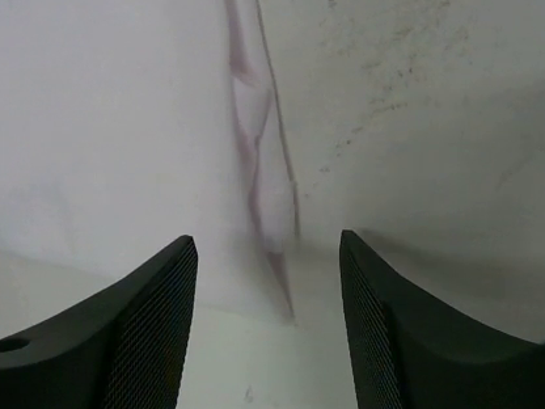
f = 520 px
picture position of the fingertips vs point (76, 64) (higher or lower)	lower
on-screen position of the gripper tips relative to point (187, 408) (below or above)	above
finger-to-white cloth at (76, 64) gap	14.1 centimeters
